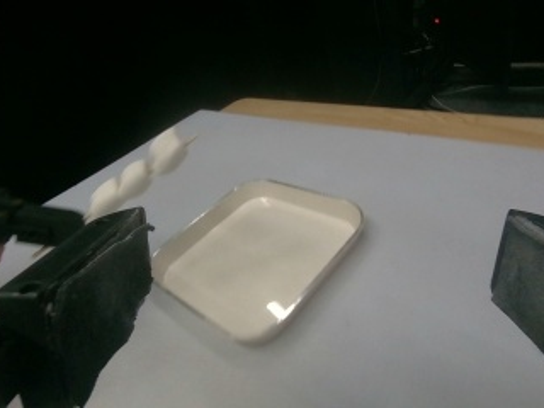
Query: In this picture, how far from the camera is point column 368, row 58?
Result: 1515 mm
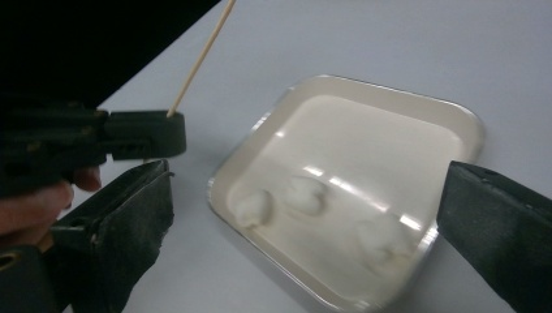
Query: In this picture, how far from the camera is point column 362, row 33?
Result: 298 mm
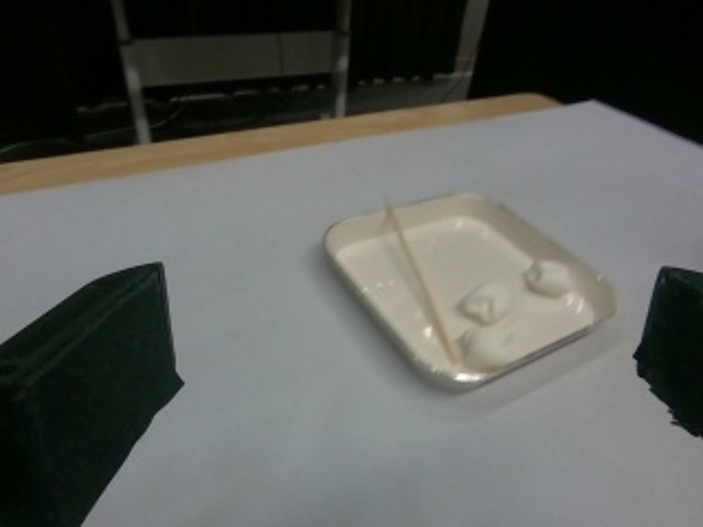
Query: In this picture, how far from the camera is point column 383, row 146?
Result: 477 mm
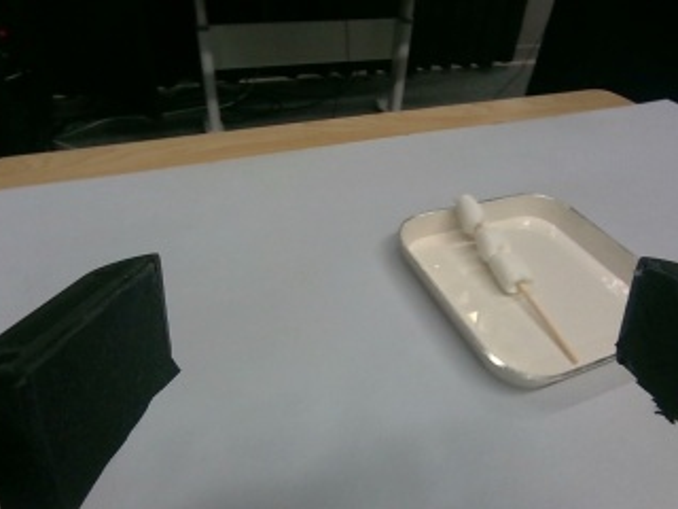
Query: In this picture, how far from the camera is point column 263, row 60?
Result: 1730 mm
